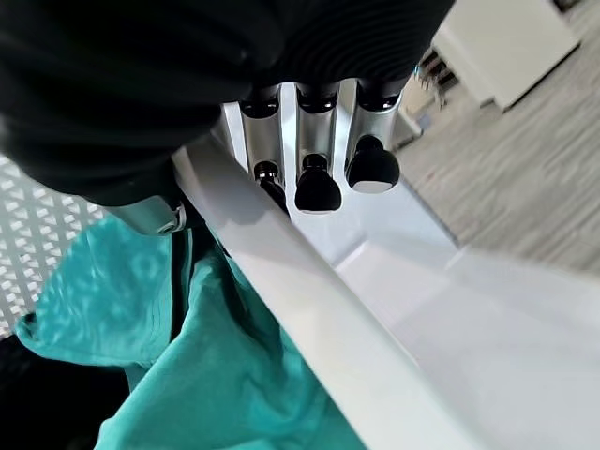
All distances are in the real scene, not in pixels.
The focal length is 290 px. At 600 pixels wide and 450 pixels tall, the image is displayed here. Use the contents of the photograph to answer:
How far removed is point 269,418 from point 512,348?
16.9 centimetres

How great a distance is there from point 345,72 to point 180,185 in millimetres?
59

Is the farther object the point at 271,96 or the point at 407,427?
the point at 271,96

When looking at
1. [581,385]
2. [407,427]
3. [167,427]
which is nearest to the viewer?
[407,427]

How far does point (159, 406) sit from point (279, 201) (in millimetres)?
83

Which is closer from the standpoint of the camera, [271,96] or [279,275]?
[279,275]

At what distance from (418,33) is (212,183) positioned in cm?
6.8

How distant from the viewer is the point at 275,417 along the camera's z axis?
0.341 ft

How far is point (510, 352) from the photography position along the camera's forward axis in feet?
0.608

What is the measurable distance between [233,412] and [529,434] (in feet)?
0.506

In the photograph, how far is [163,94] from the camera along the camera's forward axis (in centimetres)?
5.4

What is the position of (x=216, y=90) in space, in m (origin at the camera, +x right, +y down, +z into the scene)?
(-0.014, -0.030, 0.061)

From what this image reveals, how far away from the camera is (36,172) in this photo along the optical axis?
0.065 m

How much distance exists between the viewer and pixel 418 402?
62 mm

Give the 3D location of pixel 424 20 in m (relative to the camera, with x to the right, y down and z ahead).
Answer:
(0.034, -0.054, 0.073)

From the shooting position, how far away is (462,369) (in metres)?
0.195

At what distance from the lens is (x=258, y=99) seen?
10.7cm

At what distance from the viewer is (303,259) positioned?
0.076m

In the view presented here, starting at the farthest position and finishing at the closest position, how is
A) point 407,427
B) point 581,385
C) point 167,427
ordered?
point 581,385, point 167,427, point 407,427

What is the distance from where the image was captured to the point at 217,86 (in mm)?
61

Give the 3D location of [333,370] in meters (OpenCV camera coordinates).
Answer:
(0.011, 0.030, 0.068)

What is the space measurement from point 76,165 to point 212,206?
0.111 ft

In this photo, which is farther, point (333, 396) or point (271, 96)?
point (271, 96)
